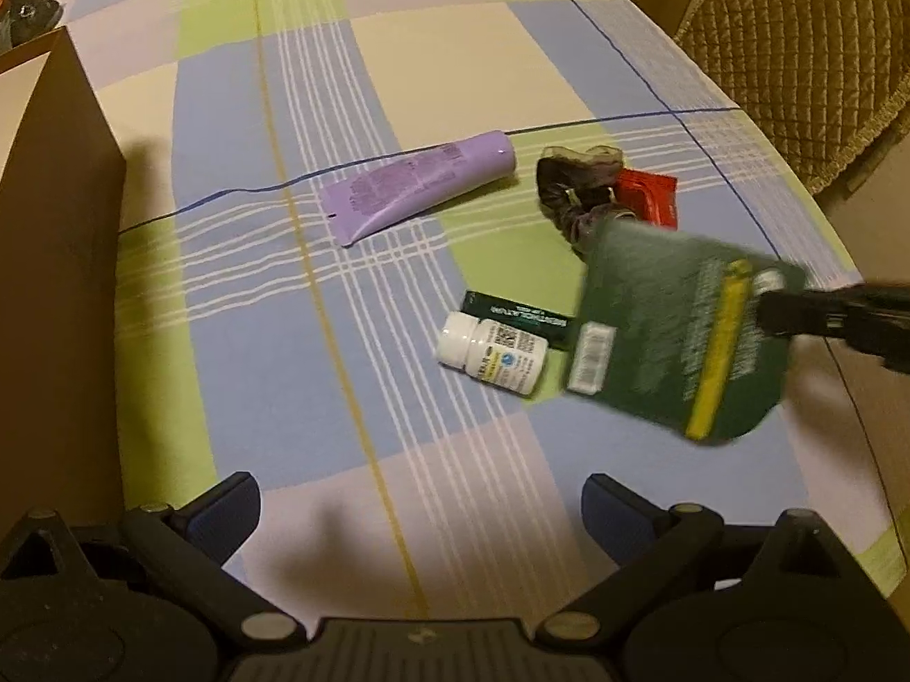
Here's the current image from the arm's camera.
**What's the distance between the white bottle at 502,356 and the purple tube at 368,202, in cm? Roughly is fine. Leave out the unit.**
11

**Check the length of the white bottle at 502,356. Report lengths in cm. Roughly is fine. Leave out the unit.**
5

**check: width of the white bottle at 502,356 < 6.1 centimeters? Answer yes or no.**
yes

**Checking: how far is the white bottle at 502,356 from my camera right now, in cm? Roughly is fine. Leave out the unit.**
22

